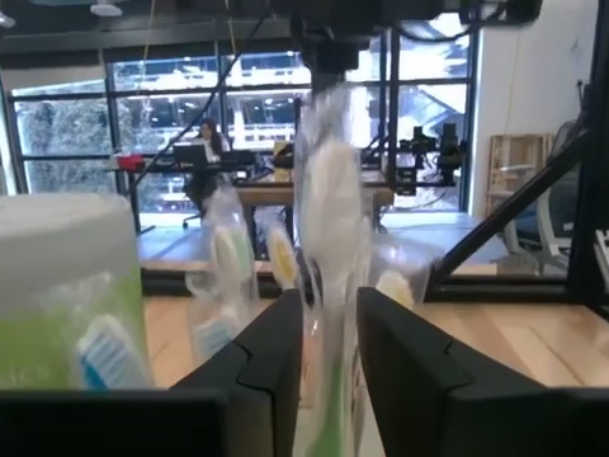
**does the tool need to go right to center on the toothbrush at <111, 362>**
no

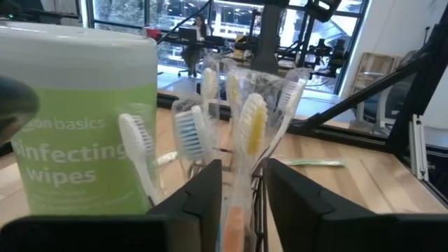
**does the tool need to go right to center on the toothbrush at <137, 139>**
no

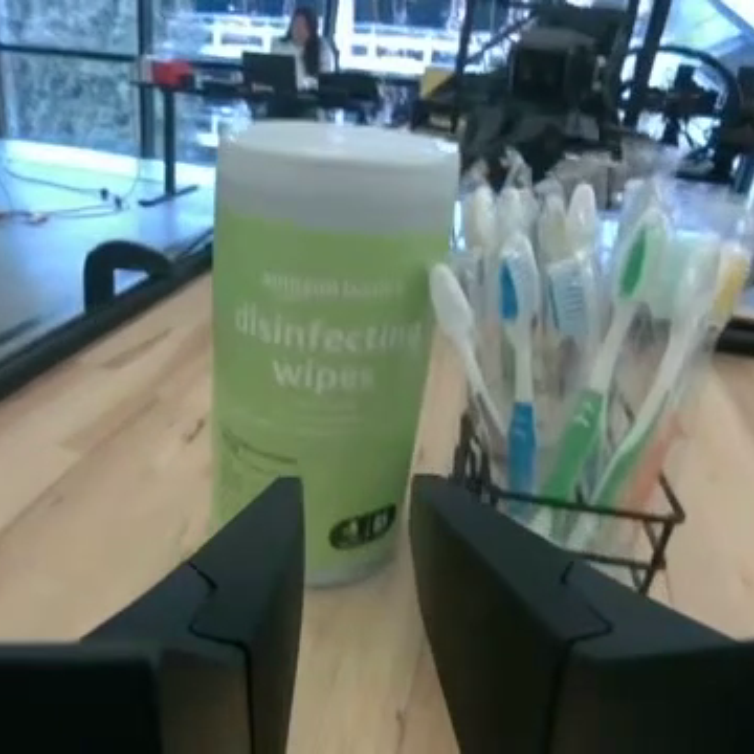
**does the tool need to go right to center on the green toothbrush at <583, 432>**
yes

